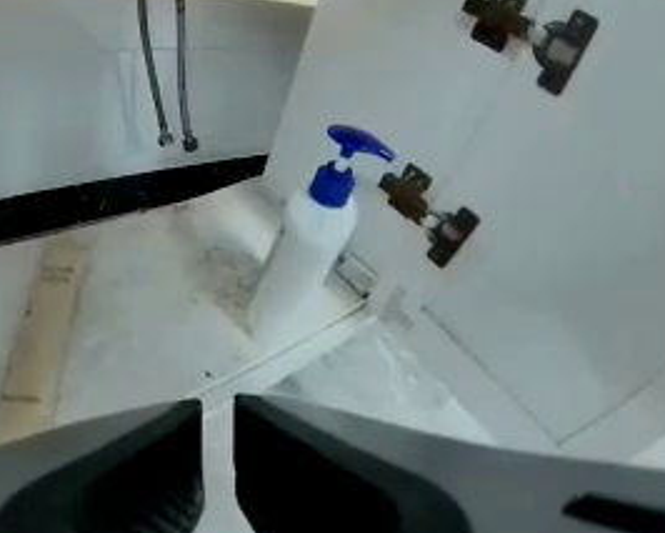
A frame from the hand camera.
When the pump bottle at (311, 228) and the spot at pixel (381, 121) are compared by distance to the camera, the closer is the pump bottle at (311, 228).
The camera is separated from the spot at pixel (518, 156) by 30 cm.
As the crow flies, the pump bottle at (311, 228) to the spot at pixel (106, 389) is 20 cm.
